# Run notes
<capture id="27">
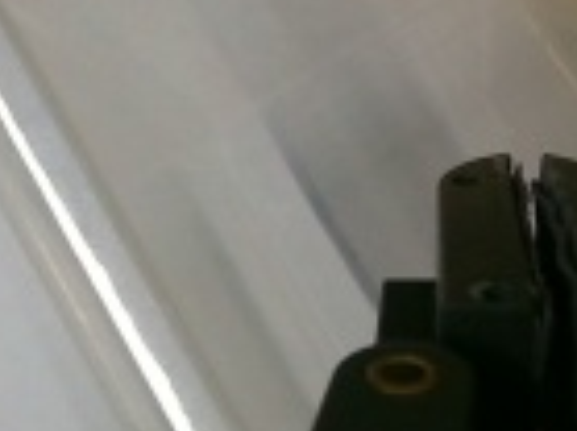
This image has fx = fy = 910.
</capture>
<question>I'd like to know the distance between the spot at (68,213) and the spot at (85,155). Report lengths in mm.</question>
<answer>6 mm.</answer>
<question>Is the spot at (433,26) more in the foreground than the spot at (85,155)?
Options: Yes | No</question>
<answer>No</answer>
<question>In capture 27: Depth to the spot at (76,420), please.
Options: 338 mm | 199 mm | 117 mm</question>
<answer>199 mm</answer>
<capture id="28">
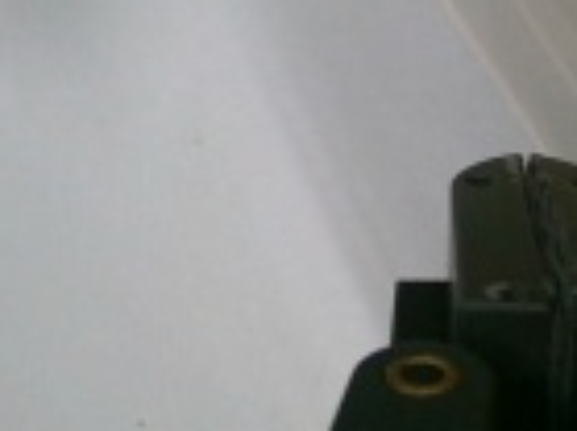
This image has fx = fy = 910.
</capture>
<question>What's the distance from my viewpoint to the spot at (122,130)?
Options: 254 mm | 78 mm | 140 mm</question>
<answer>254 mm</answer>
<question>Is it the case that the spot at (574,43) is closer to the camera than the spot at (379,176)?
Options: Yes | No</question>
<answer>Yes</answer>
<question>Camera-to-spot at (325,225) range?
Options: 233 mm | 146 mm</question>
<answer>233 mm</answer>
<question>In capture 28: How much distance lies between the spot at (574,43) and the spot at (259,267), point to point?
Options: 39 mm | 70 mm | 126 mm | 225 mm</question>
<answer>126 mm</answer>
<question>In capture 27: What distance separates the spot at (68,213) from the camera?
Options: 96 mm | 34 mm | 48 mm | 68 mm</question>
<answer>96 mm</answer>
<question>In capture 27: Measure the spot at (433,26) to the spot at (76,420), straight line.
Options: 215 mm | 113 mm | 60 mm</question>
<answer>113 mm</answer>
